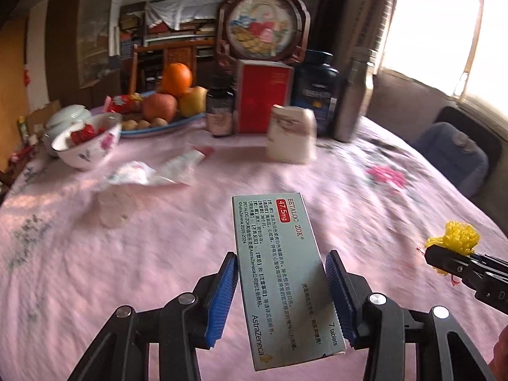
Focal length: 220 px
Question: Between the pale grey medicine box at pixel 282,276 and the red box at pixel 264,100, what's closest to the camera?
Answer: the pale grey medicine box

Question: Between the fruit plate at pixel 174,127 and the blue chair at pixel 451,158, what's closest to the camera?
Answer: the fruit plate

Question: Between the crumpled white tissue at pixel 153,174 and the pink tablecloth at pixel 157,276, what's closest to the camera?
Answer: the pink tablecloth

Question: How much is the width of the upturned paper cup at pixel 291,138? [m]
Answer: 0.078 m

Question: What's the camera depth reading for the dark jar at pixel 220,113? [m]
Answer: 0.370 m

